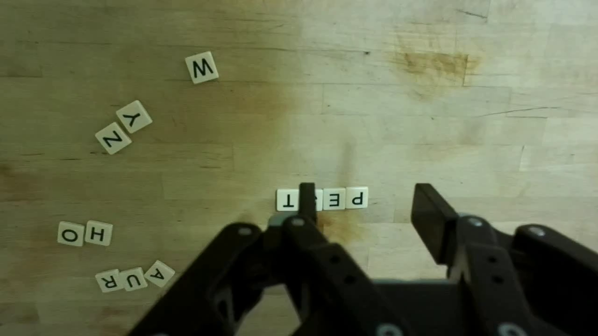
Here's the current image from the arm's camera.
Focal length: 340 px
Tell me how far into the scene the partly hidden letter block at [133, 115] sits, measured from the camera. roughly 25.0 centimetres
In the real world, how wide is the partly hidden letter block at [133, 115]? roughly 1.9 centimetres
